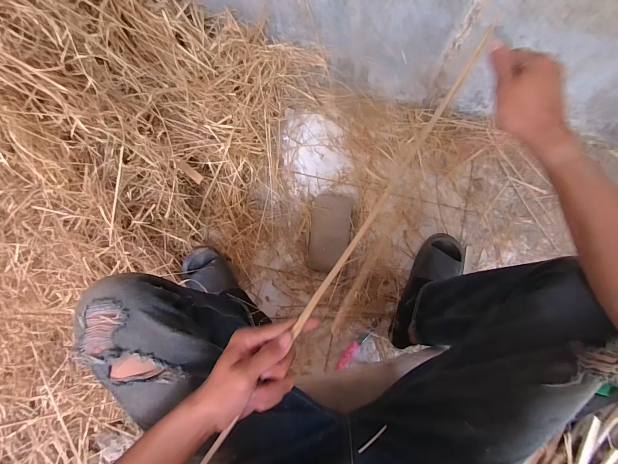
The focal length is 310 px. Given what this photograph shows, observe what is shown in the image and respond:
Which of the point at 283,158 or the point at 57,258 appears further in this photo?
the point at 283,158

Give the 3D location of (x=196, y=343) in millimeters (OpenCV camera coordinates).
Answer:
(-152, 151, 422)

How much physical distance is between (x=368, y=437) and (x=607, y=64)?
923 mm

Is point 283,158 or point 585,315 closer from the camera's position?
point 585,315

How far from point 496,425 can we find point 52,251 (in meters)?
0.822

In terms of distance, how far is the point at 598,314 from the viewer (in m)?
0.342

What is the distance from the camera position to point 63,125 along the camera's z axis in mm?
597

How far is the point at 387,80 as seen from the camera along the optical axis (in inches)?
36.07

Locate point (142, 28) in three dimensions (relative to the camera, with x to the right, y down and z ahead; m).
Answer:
(-0.373, -0.454, 0.717)

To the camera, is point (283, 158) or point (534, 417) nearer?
point (534, 417)

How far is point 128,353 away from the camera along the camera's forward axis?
1.244ft

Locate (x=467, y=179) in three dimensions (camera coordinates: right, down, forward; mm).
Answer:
(472, -154, 927)

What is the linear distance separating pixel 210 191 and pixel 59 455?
2.503 feet

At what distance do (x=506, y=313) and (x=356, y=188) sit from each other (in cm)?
58.2

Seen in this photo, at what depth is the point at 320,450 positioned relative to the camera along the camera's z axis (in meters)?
0.467

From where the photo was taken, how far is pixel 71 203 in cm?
62.9

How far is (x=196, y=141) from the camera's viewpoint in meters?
0.796

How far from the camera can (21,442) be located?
2.606 feet

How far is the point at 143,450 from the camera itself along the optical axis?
0.336 metres

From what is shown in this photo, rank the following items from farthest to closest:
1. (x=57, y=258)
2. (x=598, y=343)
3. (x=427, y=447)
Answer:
(x=57, y=258) > (x=427, y=447) > (x=598, y=343)

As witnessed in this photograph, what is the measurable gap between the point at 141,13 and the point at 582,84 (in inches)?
41.55

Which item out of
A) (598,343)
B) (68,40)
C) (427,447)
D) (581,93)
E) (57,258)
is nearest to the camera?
(598,343)

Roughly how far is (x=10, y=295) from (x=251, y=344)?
2.089 ft
